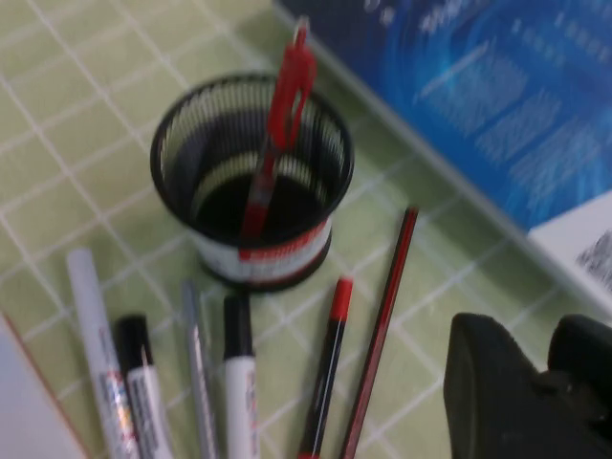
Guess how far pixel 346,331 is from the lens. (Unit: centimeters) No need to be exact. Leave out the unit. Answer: 33
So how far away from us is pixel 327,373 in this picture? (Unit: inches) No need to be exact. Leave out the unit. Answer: 12
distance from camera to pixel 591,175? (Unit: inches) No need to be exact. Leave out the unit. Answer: 13
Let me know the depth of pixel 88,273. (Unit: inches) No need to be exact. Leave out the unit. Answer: 13
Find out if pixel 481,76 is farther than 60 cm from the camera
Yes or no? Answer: No.
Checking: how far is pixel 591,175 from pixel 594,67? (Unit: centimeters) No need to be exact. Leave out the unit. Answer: 8
